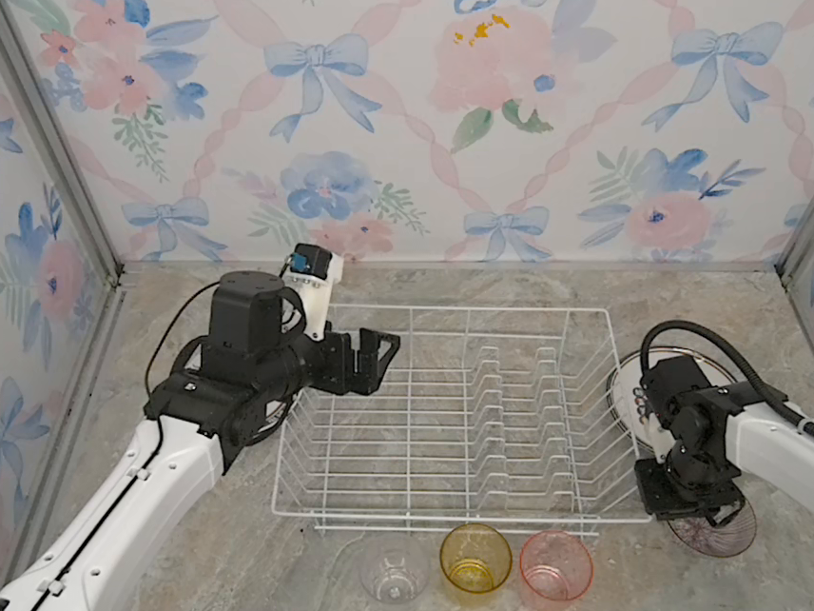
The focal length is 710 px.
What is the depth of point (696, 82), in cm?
100.6
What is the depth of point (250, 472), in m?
0.98
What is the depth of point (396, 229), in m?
1.21
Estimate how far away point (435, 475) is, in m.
0.98
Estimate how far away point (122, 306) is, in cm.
119.9
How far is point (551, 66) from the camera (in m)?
0.99
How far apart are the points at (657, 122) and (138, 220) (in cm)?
84.2
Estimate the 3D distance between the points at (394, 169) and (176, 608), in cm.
69.8
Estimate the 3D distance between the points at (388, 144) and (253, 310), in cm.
56.9
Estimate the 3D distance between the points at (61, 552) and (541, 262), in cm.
96.6
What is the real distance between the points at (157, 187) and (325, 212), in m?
0.27
